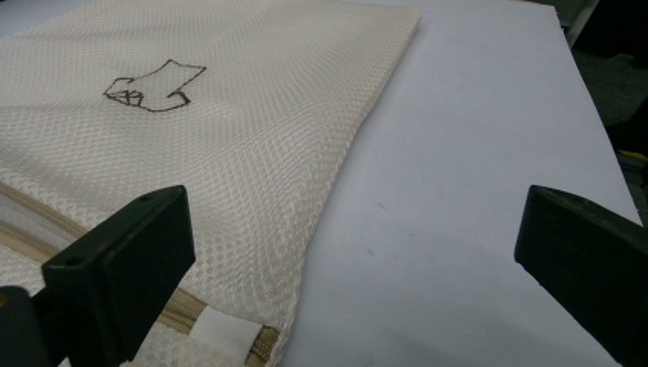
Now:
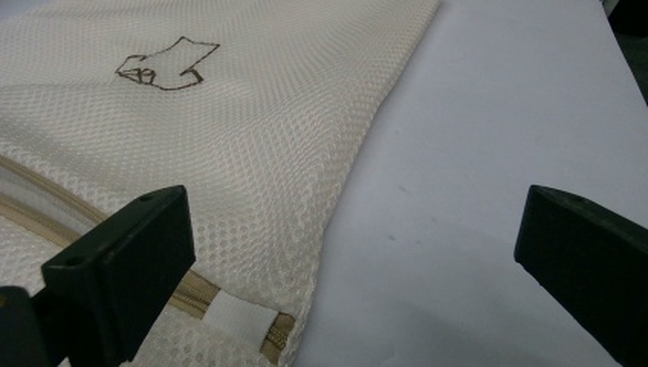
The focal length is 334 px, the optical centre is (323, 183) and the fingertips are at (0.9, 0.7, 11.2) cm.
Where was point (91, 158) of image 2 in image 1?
[79, 179]
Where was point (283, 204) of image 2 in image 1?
[267, 221]
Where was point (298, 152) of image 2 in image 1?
[282, 172]
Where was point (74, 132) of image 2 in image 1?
[62, 153]
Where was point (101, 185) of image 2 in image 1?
[90, 206]
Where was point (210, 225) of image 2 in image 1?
[197, 243]
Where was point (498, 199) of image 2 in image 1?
[475, 214]
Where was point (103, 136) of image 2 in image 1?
[91, 158]
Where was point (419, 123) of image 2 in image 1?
[397, 142]
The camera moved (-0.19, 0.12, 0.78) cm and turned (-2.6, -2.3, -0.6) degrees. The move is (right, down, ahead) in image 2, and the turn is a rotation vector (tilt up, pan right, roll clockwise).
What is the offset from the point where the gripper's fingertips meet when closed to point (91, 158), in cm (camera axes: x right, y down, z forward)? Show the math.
Match in image 1: (79, 179)
Lens distortion: small
Without the rotation = (79, 179) rotated by (2.6, 2.3, 0.6) degrees = (99, 162)
Shift in x = 99 - 91 = 8 px, too small to triangulate
Depth: about 14.9 cm
Right of the camera: about -10.5 cm
Down from the camera: about -1.1 cm
Offset = (right, down, depth) - fingertips = (-10.5, -1.1, 14.9) - (0.9, 0.7, 11.2) = (-11.4, -1.8, 3.7) cm
Between the fingers? no
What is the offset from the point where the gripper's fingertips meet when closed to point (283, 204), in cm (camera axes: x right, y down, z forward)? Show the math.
Match in image 1: (267, 221)
Lens distortion: small
Without the rotation = (267, 221) rotated by (2.6, 2.3, 0.6) degrees = (281, 205)
Shift in x = 281 - 283 = -2 px, too small to triangulate
Depth: about 13.0 cm
Right of the camera = (x - centre x) * depth / focal length = (283 - 323) * 13.0 / 334 = -1.6 cm
Down from the camera = (y - centre y) * depth / focal length = (204 - 183) * 13.0 / 334 = 0.8 cm
Offset = (right, down, depth) - fingertips = (-1.6, 0.8, 13.0) - (0.9, 0.7, 11.2) = (-2.5, 0.1, 1.8) cm
Between the fingers? no
